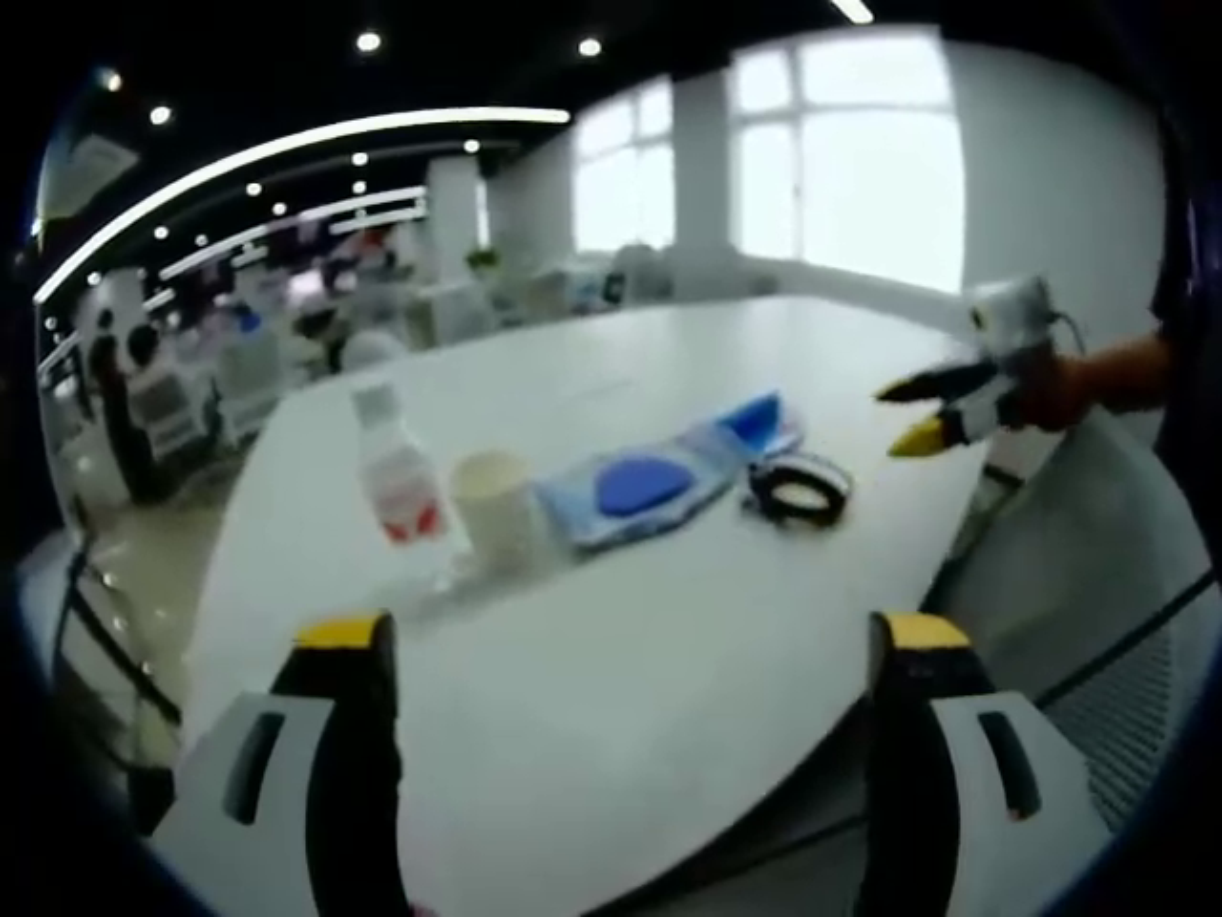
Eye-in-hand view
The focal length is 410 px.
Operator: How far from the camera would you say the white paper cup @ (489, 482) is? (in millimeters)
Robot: 310 millimeters
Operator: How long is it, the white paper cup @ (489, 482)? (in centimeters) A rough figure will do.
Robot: 10 centimeters
